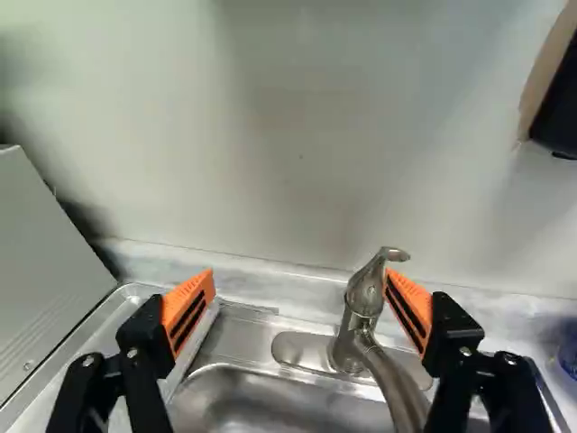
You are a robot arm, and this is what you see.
I want to know how far point (425, 244) is from the camera. [mm] -> 324 millimetres
Say the depth of point (206, 239). [mm] -> 406 millimetres
For this image, determine the depth of point (171, 54). [mm] -> 235 millimetres
